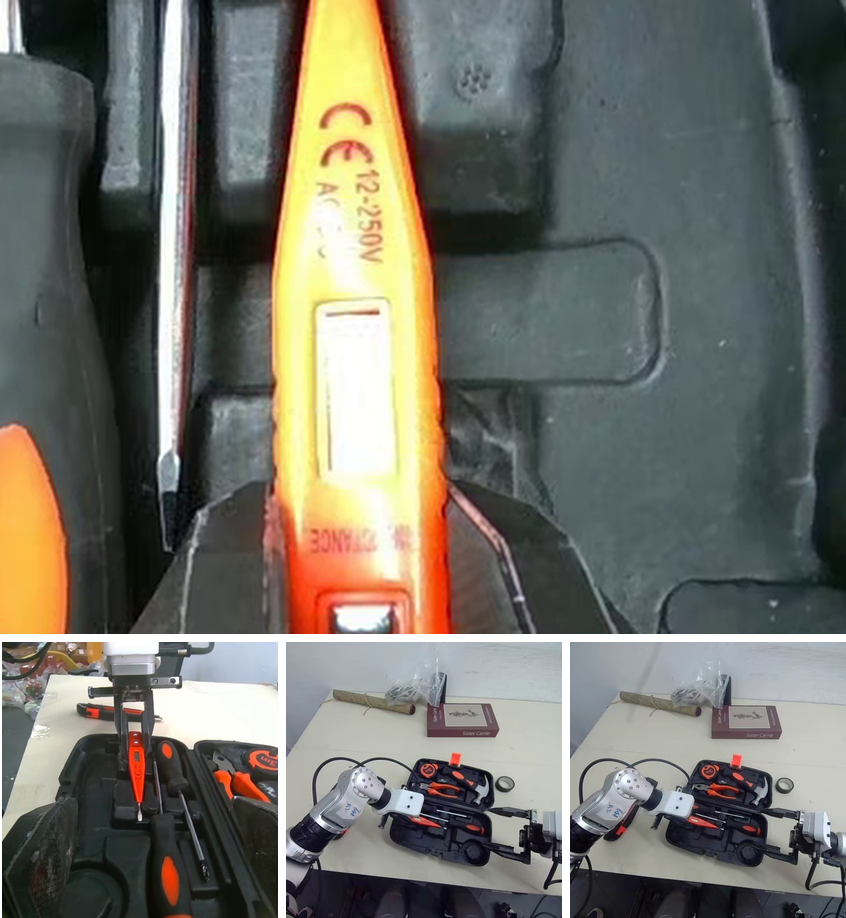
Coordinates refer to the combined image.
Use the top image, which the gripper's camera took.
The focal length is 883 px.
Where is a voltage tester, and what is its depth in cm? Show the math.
Pixel: (353, 288)
Opposite edges: (273, 395), (438, 388)
Size in the image = sqrt((438 - 273)**2 + (395 - 388)**2) = 165 px
Actual size ~ 1.8 cm
Distance from the camera = focal length * actual size / size in the image = 883 * 1.8 / 165 = 9.6 cm
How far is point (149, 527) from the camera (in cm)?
10.9
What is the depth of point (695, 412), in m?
0.11
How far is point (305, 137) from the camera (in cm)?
10.3
